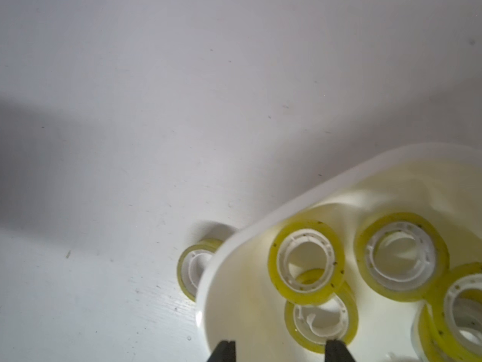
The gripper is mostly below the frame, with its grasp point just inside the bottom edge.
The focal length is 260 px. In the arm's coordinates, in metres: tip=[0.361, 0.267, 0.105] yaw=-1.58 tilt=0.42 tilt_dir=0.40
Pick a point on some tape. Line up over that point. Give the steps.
Tape: at (404, 286)
Spot straight below the gripper: (295, 291)
Offset right in the picture ≈ 0.060 m
Offset up in the picture ≈ 0.007 m
Picture right, in the arm's axes = (cos(yaw), sin(yaw)) = (cos(-1.58), sin(-1.58)) = (-0.009, -1.000)
Picture up, in the arm's axes = (-sin(yaw), cos(yaw)) = (1.000, -0.009)
Move = offset right × picture right + offset up × picture up = 0.060 × (-0.009, -1.000) + 0.007 × (1.000, -0.009) = (0.006, -0.060) m
New position = tip + move = (0.361, 0.267) + (0.006, -0.060) = (0.367, 0.207) m
Length of the move = √(0.006² + (-0.060)²) = 0.060 m
Lined up to begin with (within 0.02 m)? 0.060 ≥ 0.02, so no
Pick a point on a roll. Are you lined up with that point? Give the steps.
Roll: at (196, 256)
Spot straight below the gripper: (295, 291)
Offset right in the picture ≈ -0.074 m
Offset up in the picture ≈ 0.010 m
Picture right, in the arm's axes = (cos(yaw), sin(yaw)) = (cos(-1.58), sin(-1.58)) = (-0.009, -1.000)
Picture up, in the arm's axes = (-sin(yaw), cos(yaw)) = (1.000, -0.009)
Move = offset right × picture right + offset up × picture up = -0.074 × (-0.009, -1.000) + 0.010 × (1.000, -0.009) = (0.011, 0.074) m
New position = tip + move = (0.361, 0.267) + (0.011, 0.074) = (0.372, 0.341) m
Length of the move = √(0.011² + 0.074²) = 0.075 m
Lined up (within 0.02 m)? 0.075 ≥ 0.02, so no
